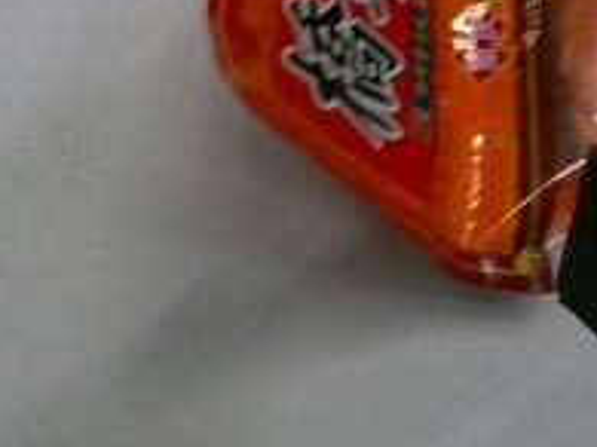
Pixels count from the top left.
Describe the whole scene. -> A glossy red and orange package with bold dark characters outlined in white sits at the upper right, partly out of view. The rest is mostly a plain, pale grey surface with soft shadows. A black object, possibly part of the gripper, pokes in at the right edge.
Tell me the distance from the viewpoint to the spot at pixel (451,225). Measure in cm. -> 14.1
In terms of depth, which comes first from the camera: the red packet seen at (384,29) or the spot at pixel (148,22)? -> red packet seen at (384,29)
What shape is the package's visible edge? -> It has straight, slanted sides that meet at blunt, angled corners.
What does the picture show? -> A shiny red and orange package with East Asian characters on it lies on a pale grey surface.
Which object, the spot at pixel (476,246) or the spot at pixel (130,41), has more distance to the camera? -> spot at pixel (130,41)
